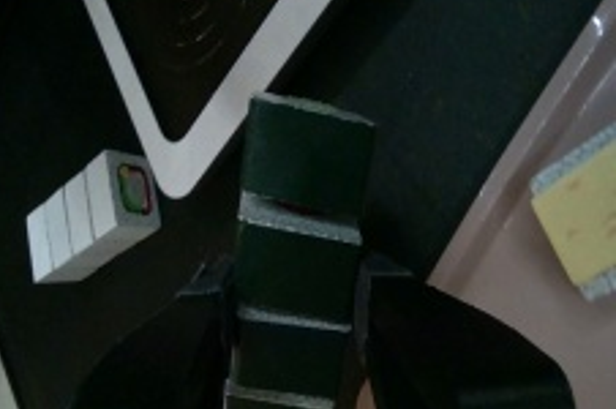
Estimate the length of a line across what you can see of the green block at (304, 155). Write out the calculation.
True span ≈ 3.6 cm
Endpoints: (246, 144), (369, 167)
Span in the image = √((369 − 246)² + (167 − 144)²) = 125 px
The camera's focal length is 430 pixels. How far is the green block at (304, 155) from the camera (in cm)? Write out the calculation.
Distance = focal length × true span ÷ span in the image = 430 × 3.6 ÷ 125 = 12.4 cm
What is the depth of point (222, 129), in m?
0.207
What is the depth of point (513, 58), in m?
0.166
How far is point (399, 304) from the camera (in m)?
0.101
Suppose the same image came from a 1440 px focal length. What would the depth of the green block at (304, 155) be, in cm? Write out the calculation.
Distance = focal length × true span ÷ span in the image = 1440 × 3.6 ÷ 125 = 41.5 cm
